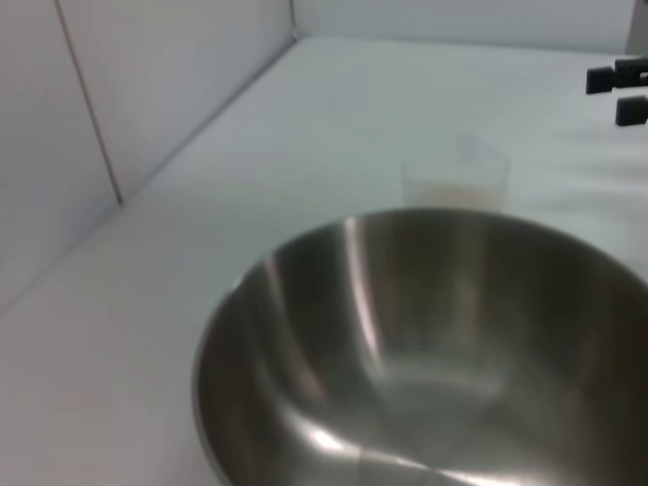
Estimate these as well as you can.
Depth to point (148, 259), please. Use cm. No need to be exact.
approximately 51 centimetres

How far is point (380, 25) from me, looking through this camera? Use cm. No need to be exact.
approximately 81 centimetres

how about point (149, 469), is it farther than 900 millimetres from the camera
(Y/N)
N

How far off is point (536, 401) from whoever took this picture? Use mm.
approximately 374 millimetres

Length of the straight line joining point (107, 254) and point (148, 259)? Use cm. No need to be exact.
approximately 4 centimetres

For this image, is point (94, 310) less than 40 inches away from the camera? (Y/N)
Y

